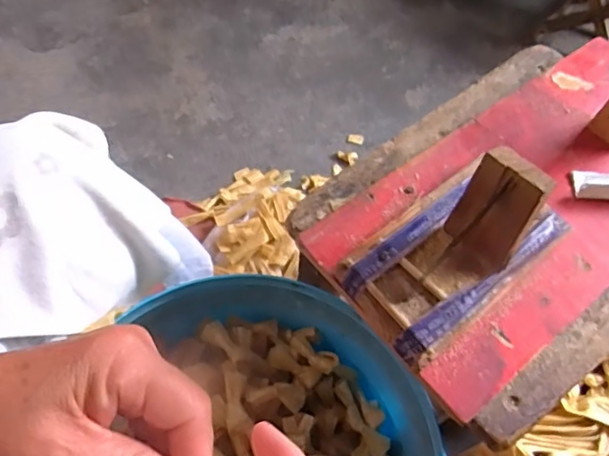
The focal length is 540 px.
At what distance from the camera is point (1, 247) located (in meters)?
0.37

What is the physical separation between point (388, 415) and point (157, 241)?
0.856 ft

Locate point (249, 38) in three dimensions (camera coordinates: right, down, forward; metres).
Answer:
(-0.117, -0.401, 1.141)

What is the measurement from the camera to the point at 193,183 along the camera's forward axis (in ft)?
3.07

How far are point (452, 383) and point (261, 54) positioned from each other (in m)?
0.92

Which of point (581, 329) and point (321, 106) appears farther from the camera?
point (321, 106)

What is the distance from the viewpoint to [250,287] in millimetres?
472

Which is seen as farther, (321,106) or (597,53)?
(321,106)

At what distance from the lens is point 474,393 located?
34.2cm

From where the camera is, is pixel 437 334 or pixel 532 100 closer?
pixel 437 334

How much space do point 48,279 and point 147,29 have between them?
0.90 m

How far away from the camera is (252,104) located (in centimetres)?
103.9

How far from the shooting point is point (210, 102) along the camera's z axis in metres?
1.04

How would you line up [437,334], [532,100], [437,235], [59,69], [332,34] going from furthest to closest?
[332,34]
[59,69]
[532,100]
[437,235]
[437,334]

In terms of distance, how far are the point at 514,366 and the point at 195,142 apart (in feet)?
2.46

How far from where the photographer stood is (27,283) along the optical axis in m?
0.37

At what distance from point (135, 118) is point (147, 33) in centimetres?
24.2

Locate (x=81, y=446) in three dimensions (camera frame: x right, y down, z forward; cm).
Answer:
(-8.4, 8.2, 20.3)

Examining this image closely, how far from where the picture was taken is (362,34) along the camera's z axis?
3.796 feet

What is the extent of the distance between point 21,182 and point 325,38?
0.89m

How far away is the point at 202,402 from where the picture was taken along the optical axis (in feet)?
0.73

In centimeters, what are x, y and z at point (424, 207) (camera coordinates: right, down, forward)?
(8.7, -1.5, 38.9)

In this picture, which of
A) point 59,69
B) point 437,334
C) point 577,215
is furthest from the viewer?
point 59,69
